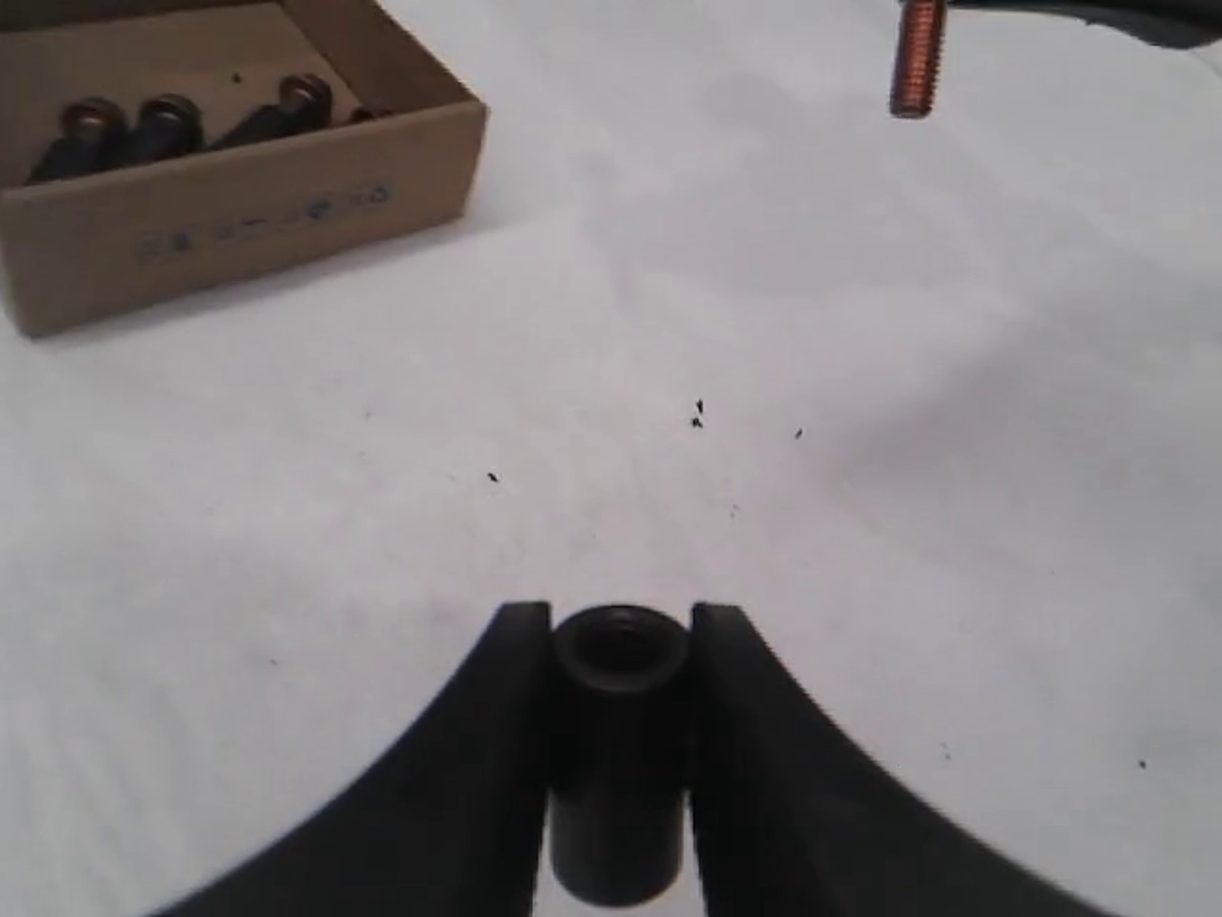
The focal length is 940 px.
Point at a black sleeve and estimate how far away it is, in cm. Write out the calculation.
Location: (619, 738)
Edge pixels: (554, 754), (688, 758)
Apparent size = √((688 - 554)² + (758 - 754)²) = 134 px
Physical size ≈ 1.5 cm
Distance = focal length · physical size / apparent size = 940 · 1.5 / 134 = 10.5 cm
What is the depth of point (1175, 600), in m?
0.355
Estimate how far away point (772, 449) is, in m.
0.344
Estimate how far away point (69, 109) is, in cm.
33.3
